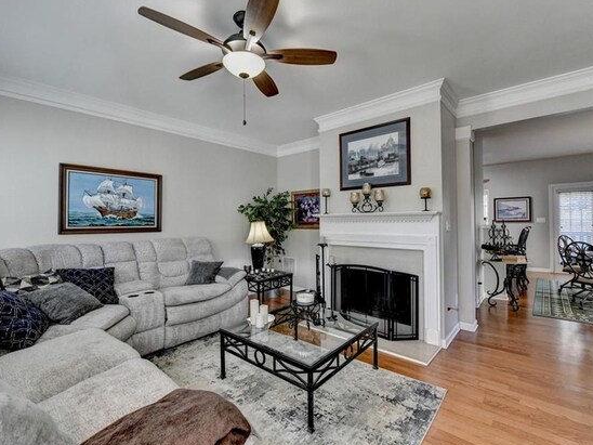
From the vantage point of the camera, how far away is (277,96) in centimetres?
323

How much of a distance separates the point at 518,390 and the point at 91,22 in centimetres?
406

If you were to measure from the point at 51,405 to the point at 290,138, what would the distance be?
164 inches

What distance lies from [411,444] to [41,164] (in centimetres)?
396

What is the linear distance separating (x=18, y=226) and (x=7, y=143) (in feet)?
2.60

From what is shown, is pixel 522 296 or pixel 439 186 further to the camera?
pixel 522 296

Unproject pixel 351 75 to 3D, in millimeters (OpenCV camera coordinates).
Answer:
(513, -1376, 2745)

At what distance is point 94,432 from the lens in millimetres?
1224

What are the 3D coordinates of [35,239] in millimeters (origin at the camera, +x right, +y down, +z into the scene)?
(-2601, 170, 3006)

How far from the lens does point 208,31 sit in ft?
7.10

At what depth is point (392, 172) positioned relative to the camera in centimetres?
327

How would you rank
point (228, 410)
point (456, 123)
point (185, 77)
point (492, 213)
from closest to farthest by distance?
1. point (228, 410)
2. point (185, 77)
3. point (456, 123)
4. point (492, 213)

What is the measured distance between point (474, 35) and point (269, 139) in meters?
3.20

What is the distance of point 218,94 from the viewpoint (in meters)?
3.19

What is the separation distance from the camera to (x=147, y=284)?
3.23m

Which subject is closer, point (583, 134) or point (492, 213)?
point (583, 134)

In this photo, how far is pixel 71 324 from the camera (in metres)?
2.25

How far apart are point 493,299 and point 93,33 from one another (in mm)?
5815

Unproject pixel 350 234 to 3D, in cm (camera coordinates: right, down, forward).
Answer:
(66, 14, 361)

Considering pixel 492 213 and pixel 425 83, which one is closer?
pixel 425 83

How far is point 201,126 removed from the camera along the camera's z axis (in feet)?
13.8

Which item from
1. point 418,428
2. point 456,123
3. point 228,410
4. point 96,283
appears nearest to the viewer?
point 228,410

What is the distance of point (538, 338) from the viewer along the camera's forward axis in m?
3.12
